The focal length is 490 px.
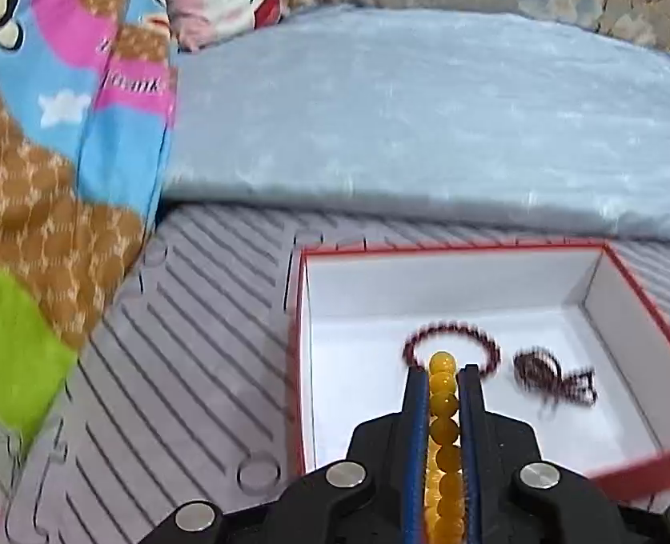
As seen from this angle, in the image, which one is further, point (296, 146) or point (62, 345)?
point (296, 146)

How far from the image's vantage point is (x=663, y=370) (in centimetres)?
26.0

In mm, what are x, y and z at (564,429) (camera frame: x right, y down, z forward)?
(144, 104, 281)

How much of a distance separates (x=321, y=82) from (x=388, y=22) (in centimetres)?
41.1

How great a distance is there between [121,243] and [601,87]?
2.680 ft

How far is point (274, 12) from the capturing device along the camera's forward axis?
1005 millimetres

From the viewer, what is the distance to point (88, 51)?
0.510 metres

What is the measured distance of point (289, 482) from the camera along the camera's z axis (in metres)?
0.267

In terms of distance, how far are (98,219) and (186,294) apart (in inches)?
5.57

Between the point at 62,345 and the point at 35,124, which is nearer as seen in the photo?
the point at 62,345

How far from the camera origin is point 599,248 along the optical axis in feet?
1.095

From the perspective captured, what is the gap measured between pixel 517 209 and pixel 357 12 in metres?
0.777

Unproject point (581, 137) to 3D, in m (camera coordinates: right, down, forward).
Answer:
(0.316, -0.177, 0.566)

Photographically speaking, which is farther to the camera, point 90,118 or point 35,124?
point 90,118

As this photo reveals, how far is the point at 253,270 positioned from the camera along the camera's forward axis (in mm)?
414

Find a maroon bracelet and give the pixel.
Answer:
(452, 343)

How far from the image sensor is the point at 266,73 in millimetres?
710

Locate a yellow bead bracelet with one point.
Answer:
(447, 452)

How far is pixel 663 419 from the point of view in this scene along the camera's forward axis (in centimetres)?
25.7
